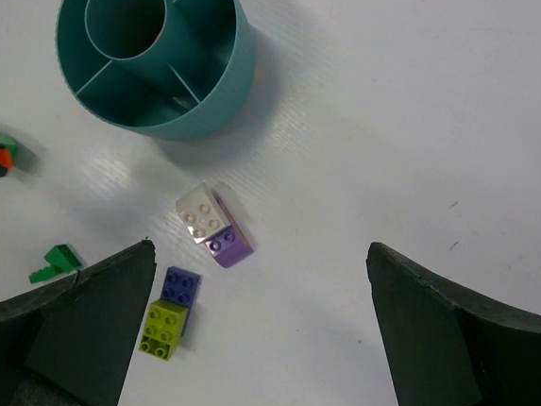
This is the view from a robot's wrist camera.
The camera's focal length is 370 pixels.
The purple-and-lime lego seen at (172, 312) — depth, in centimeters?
It's roughly 34.7 centimeters from the lens.

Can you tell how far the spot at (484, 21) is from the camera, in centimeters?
Somewhere near 32.5 centimeters.

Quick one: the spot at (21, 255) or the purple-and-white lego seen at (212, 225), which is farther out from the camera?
The spot at (21, 255), by depth.

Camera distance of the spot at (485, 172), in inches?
12.8 inches, roughly.

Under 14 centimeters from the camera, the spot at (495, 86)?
no

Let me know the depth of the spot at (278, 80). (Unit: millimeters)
Around 357 millimeters.

